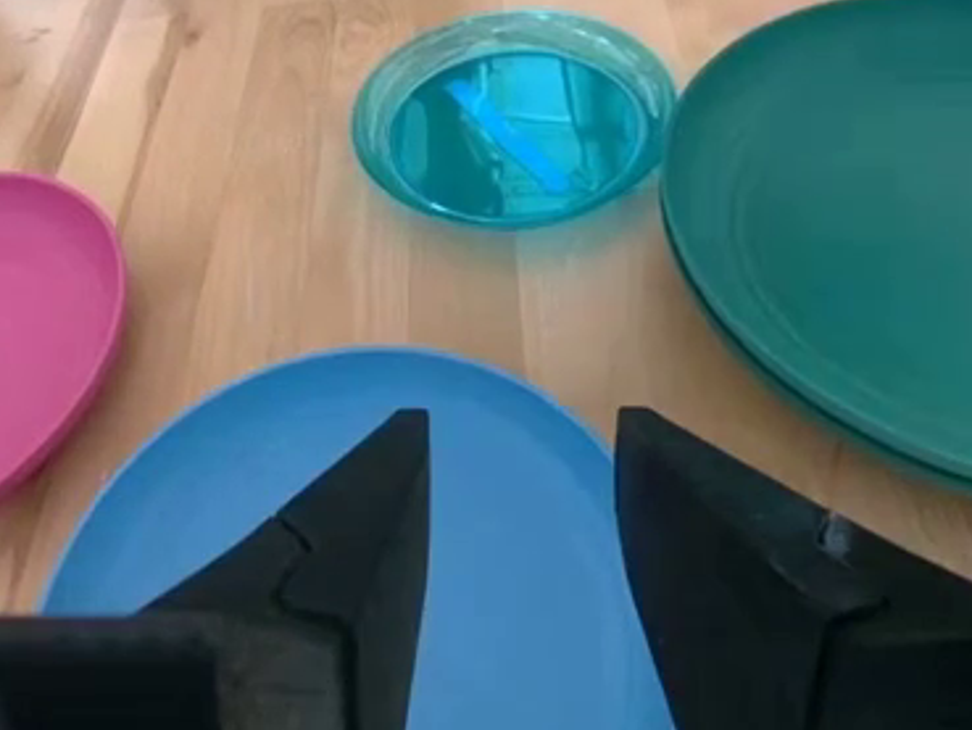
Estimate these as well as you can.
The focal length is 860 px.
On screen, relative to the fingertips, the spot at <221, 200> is higher.
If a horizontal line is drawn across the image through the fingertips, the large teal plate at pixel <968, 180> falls above it.
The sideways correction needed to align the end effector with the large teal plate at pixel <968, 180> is 21.0 centimeters right.
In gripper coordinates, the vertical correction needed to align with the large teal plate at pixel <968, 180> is 2.4 centimeters down.
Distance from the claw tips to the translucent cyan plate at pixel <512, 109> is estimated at 33.7 centimeters.
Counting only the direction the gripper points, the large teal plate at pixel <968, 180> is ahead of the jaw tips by 25.5 centimeters.
